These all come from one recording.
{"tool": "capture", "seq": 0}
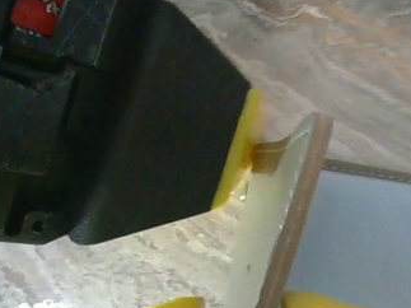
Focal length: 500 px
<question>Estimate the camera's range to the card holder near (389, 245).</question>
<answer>0.16 m</answer>
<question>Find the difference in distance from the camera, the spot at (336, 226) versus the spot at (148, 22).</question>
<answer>0.05 m</answer>
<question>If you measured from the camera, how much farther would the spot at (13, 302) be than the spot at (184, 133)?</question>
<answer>0.06 m</answer>
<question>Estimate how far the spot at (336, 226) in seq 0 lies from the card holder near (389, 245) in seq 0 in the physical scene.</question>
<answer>0.02 m</answer>
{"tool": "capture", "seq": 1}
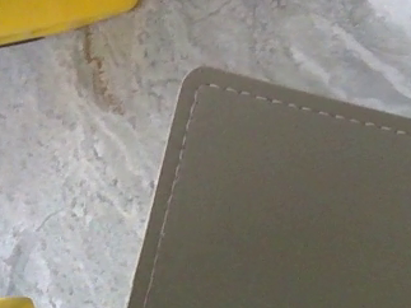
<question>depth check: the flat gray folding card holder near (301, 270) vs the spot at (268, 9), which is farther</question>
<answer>the spot at (268, 9)</answer>
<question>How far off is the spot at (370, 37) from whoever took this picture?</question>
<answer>0.12 m</answer>
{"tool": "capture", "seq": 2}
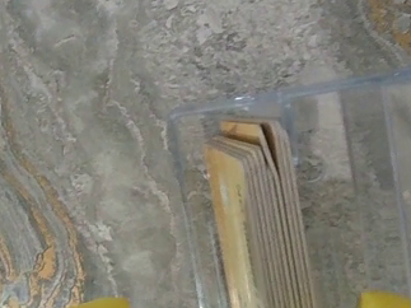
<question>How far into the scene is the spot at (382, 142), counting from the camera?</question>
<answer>0.14 m</answer>
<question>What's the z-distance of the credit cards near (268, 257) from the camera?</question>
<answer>0.09 m</answer>
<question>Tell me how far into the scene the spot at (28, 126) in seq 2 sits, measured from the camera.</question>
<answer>0.15 m</answer>
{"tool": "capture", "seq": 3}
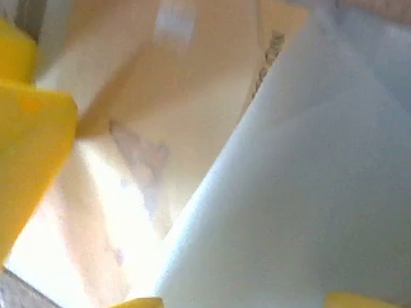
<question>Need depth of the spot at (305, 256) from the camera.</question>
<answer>0.10 m</answer>
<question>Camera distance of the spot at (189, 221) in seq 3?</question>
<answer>0.11 m</answer>
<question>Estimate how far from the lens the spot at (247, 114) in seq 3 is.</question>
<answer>0.10 m</answer>
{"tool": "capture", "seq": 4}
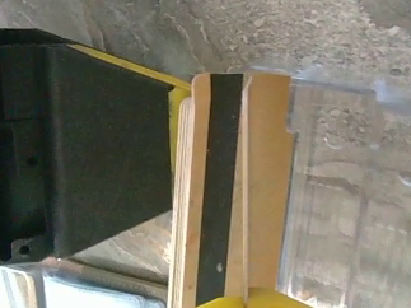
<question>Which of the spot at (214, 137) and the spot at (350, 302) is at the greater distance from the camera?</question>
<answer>the spot at (350, 302)</answer>
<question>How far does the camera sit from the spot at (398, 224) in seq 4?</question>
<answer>0.17 m</answer>
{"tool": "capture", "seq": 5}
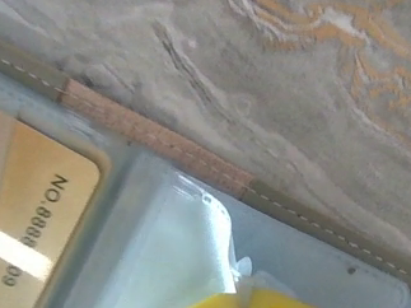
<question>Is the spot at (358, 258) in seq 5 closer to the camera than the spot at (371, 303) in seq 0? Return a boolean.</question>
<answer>true</answer>
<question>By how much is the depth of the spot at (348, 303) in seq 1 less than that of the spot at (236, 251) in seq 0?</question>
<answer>0.07 m</answer>
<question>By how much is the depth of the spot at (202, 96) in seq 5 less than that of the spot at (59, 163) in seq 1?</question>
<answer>0.06 m</answer>
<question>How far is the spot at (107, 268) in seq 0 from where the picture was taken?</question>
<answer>0.18 m</answer>
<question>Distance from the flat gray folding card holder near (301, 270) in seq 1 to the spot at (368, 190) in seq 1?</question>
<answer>0.02 m</answer>
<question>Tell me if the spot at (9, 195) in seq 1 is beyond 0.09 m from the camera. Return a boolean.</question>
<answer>true</answer>
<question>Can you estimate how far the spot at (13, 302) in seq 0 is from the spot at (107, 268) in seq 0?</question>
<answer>0.04 m</answer>
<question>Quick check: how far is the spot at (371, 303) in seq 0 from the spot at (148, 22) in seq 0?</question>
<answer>0.11 m</answer>
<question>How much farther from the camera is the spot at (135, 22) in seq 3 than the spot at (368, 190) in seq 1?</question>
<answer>0.02 m</answer>
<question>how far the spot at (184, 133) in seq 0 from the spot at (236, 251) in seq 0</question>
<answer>0.05 m</answer>
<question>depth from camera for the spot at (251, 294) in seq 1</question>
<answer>0.09 m</answer>
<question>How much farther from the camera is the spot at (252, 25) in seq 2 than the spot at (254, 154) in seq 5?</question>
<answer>0.03 m</answer>
